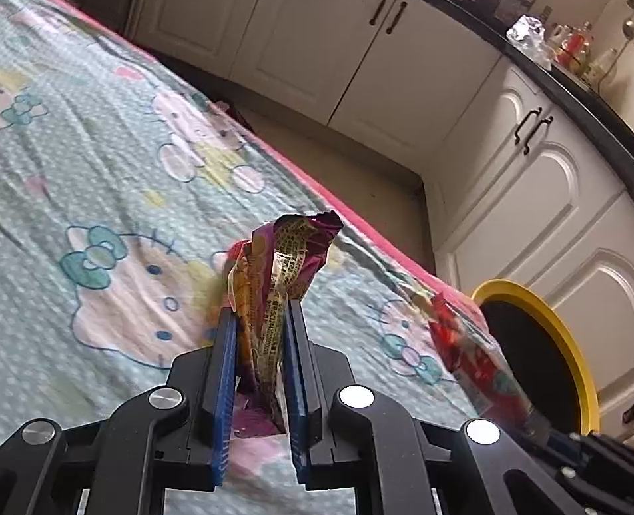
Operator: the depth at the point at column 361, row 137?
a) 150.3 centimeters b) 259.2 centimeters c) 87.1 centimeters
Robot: a
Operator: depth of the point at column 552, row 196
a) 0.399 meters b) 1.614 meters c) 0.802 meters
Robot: c
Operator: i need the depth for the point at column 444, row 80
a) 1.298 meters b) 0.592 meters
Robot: a
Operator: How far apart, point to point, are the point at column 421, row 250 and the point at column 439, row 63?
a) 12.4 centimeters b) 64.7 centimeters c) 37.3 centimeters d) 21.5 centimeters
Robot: b
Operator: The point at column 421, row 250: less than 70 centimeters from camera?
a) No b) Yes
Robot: a
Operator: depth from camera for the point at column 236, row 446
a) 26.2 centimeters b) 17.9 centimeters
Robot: b
